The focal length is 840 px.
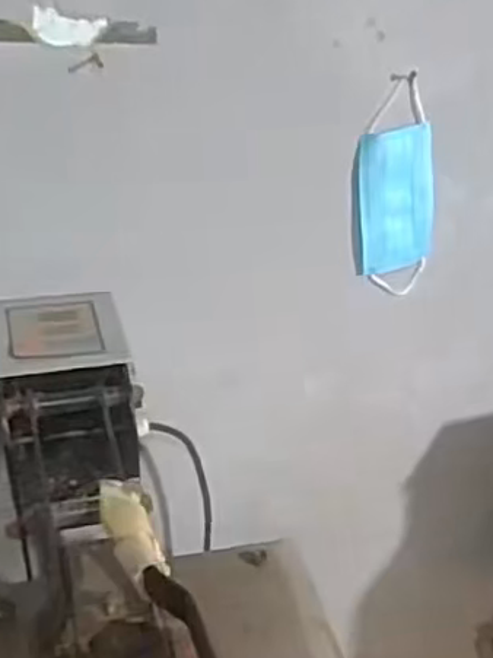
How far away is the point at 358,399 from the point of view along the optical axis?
1.116 m

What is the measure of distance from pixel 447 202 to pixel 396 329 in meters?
0.174

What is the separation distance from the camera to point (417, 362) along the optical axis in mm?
1128

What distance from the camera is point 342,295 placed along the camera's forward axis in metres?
1.054

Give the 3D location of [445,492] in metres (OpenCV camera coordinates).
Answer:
(0.425, 0.348, 1.735)

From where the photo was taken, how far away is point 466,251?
3.572ft

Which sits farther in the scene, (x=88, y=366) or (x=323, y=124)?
(x=323, y=124)

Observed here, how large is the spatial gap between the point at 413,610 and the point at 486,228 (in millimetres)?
1009

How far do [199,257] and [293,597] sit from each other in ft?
1.379

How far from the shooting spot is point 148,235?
983 mm

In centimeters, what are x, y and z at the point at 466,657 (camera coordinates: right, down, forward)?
(47.1, 70.6, 171.1)

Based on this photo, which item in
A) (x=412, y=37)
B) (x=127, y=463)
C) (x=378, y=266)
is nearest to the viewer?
(x=127, y=463)

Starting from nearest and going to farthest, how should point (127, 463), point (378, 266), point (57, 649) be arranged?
point (57, 649)
point (127, 463)
point (378, 266)

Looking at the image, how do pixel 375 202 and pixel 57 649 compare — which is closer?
pixel 57 649

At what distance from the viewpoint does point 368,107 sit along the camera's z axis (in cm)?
95.9

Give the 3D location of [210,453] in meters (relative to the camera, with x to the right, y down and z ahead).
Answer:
(-0.044, 0.159, 1.065)

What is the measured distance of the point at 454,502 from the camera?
172.5 centimetres

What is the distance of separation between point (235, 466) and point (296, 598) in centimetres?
33.0

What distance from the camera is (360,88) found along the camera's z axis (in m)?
0.947

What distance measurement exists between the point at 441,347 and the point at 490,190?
0.729 feet

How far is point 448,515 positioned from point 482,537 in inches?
3.31

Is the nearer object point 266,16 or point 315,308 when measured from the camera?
point 266,16

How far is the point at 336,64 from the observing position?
92.8cm
